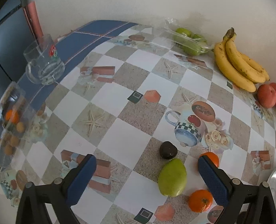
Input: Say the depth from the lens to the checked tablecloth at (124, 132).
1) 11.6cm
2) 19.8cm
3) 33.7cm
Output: 2)
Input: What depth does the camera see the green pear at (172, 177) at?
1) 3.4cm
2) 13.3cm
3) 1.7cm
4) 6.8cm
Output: 2)
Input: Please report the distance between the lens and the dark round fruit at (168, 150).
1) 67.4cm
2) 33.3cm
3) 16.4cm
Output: 3)
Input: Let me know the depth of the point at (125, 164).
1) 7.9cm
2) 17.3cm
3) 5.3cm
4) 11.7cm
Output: 2)
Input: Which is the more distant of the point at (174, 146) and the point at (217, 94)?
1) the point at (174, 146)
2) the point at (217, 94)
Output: 2)
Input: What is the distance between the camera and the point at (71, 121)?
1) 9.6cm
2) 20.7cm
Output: 2)
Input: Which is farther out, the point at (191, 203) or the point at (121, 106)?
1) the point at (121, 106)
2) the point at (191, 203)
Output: 1)
